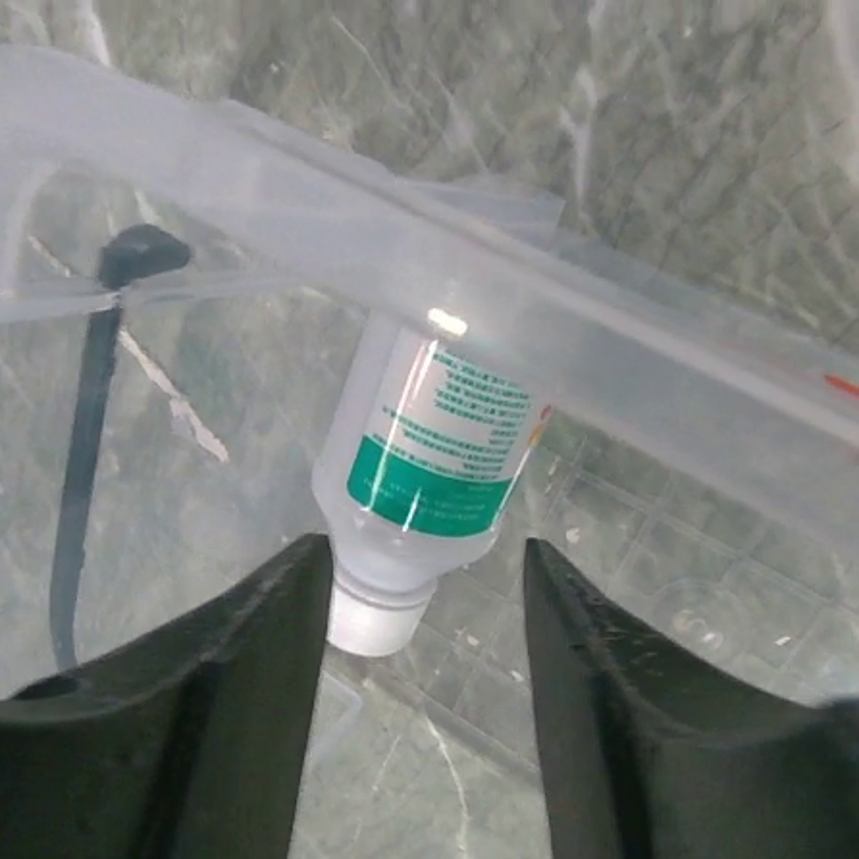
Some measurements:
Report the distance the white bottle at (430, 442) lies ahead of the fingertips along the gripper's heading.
1.8 cm.
